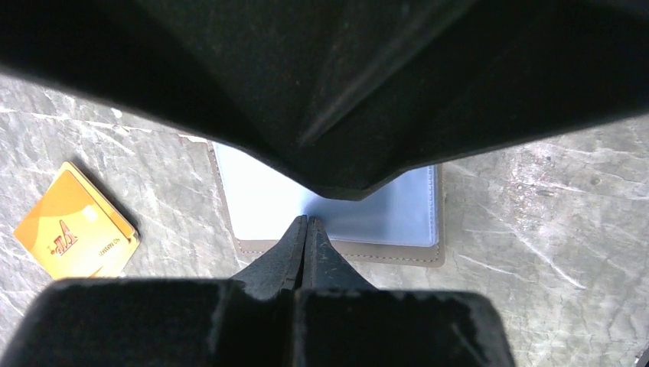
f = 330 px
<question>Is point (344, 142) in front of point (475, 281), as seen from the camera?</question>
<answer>Yep</answer>
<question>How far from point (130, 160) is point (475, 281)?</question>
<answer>Roughly 184 mm</answer>
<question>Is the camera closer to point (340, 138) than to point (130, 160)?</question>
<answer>Yep</answer>
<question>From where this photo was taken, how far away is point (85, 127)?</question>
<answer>Roughly 178 mm</answer>
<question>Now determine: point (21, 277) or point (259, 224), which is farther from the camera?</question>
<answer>Point (21, 277)</answer>
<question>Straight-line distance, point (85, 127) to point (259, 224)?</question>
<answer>Roughly 113 mm</answer>
